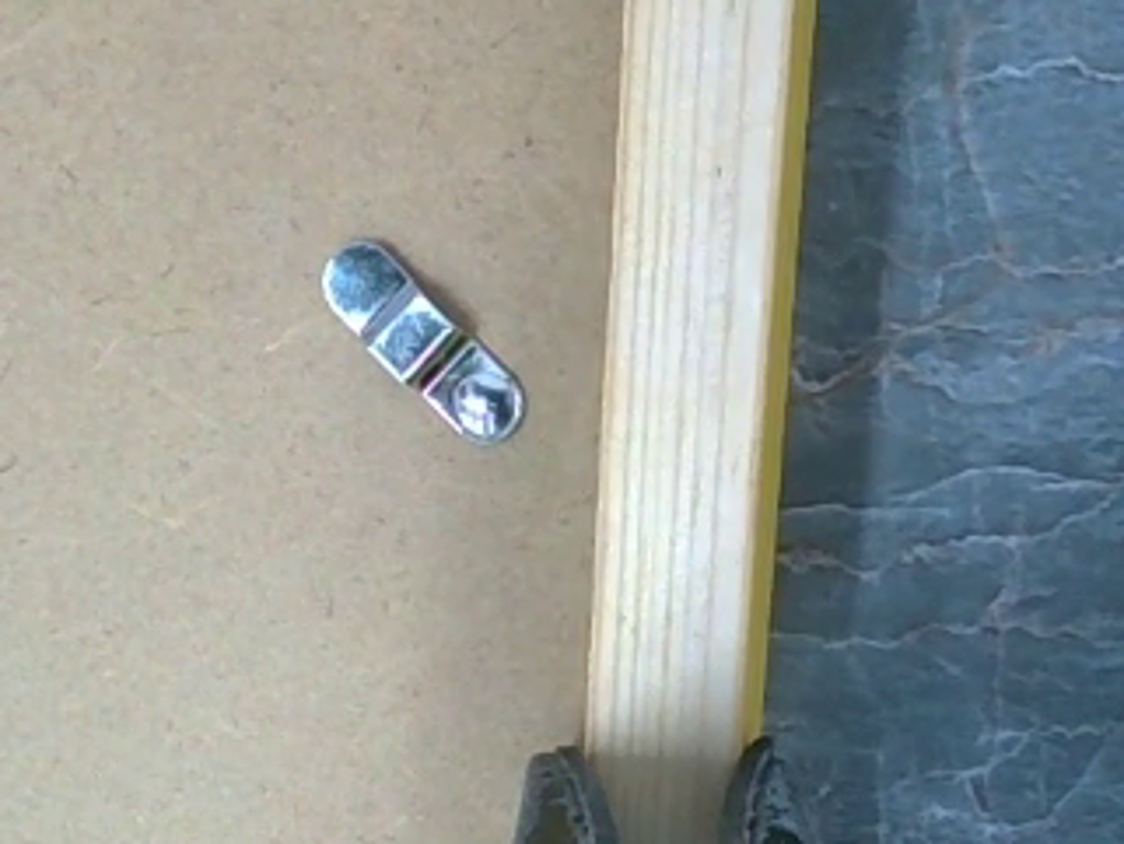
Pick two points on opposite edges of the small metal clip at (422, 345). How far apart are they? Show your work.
Real size: about 2.5 cm
Edges: (334, 257), (510, 433)
Size in the image = sqrt((510 - 334)^2 + (433 - 257)^2) = 249 px
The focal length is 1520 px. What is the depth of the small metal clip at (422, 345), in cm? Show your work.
Distance = focal length * real size / size in the image = 1520 * 2.5 / 249 = 15.3 cm
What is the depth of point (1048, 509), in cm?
15.3
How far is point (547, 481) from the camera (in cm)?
15.6
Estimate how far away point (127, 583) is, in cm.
16.3
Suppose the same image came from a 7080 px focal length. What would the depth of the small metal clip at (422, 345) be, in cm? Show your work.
Distance = focal length * real size / size in the image = 7080 * 2.5 / 249 = 71.1 cm
